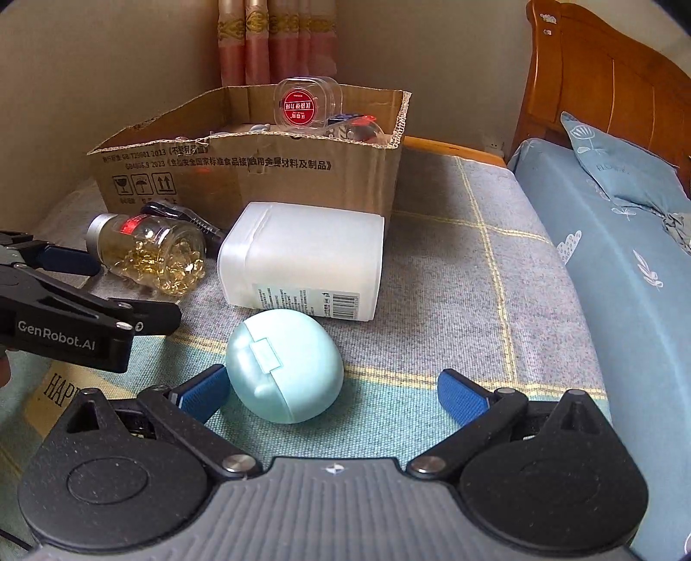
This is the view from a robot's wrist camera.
Query: How broad is the pale teal egg-shaped case?
A) 9.7 cm B) 20.6 cm C) 2.1 cm D) 4.5 cm
Result: D
Query: How long would a straight line from the pale teal egg-shaped case at (284, 367) to the frosted white container at (302, 258) be?
A) 18.1 cm B) 5.9 cm C) 12.5 cm D) 8.6 cm
Result: B
Query: Depth of the frosted white container from the viewer?
A) 15.8 cm B) 29.7 cm C) 4.4 cm D) 8.4 cm
Result: A
